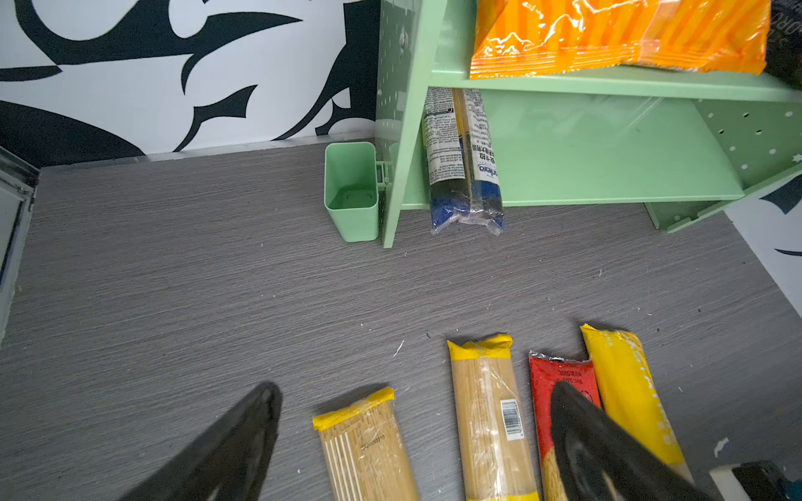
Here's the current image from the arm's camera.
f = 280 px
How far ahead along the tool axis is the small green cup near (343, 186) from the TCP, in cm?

35.3 cm

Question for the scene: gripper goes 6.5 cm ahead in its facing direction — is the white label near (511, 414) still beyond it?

yes

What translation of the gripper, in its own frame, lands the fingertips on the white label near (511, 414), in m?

0.120 m right, 0.234 m down and 0.147 m forward

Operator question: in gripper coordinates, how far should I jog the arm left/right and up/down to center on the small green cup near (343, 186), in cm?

9.7 cm left and 3.5 cm down

